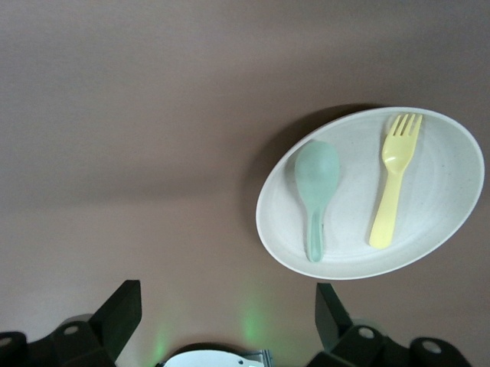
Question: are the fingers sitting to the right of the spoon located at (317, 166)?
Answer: No

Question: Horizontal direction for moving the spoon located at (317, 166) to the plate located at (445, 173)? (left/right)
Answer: right

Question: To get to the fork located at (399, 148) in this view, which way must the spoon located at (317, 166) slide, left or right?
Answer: right

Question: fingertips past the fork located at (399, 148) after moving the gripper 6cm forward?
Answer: No

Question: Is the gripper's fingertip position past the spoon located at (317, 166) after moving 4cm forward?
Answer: No

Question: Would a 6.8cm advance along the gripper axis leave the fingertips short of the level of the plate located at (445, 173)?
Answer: Yes

